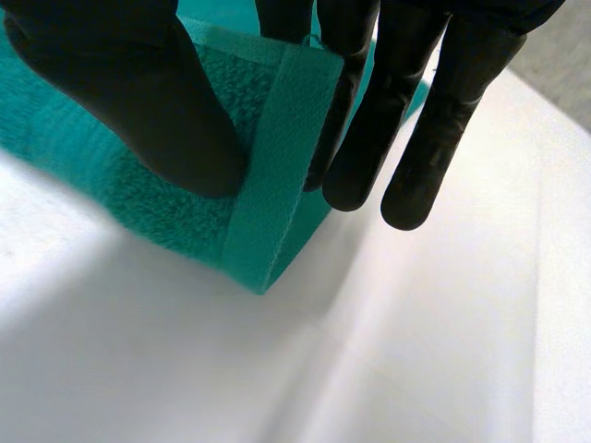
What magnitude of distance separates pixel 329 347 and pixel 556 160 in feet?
1.318

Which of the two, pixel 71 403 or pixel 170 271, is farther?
pixel 170 271

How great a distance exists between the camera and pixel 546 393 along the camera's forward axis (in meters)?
0.219

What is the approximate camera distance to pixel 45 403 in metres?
0.120

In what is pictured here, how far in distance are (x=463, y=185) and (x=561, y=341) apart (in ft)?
0.431

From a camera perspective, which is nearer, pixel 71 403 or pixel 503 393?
pixel 71 403

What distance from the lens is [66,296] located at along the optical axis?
0.138 meters

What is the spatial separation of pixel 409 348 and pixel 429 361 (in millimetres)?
14

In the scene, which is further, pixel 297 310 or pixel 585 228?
pixel 585 228

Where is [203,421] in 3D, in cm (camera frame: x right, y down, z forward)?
(-3.4, 7.7, 13.7)

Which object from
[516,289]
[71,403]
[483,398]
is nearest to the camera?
[71,403]

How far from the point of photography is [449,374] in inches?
7.72

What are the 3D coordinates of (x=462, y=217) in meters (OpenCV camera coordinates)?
(0.130, -0.001, 0.277)

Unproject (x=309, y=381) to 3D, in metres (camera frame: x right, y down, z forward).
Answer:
(0.008, 0.073, 0.162)

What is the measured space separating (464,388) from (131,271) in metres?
0.181

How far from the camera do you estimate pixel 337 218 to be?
0.221 metres

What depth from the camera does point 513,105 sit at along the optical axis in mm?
456

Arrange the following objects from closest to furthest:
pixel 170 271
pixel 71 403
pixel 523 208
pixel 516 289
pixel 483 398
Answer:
pixel 71 403
pixel 170 271
pixel 483 398
pixel 516 289
pixel 523 208

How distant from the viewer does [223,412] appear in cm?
14.1

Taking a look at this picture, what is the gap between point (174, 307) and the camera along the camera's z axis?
0.153 meters

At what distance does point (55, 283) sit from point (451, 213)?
25.1cm

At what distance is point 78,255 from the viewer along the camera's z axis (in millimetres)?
147

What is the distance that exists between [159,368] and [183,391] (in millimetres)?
13
